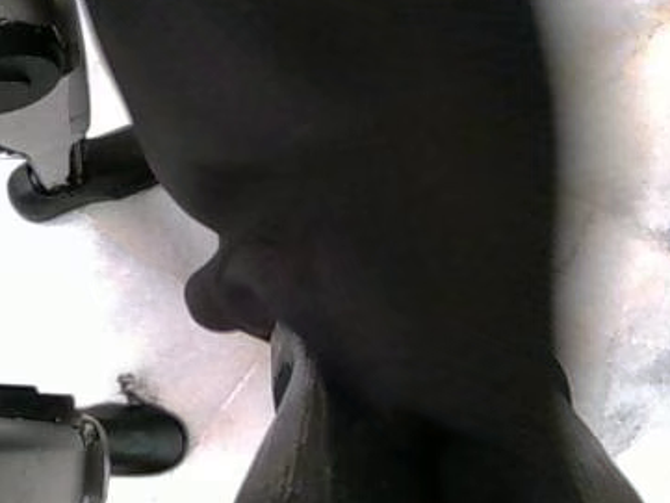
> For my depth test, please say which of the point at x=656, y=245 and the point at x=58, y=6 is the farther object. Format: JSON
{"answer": "point at x=656, y=245"}
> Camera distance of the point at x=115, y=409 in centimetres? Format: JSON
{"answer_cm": 71.3}
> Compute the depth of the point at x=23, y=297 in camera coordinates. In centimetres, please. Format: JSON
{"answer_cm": 74.9}
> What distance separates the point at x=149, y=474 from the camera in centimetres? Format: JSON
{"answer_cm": 71.6}
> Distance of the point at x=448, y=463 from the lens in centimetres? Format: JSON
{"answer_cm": 6.6}
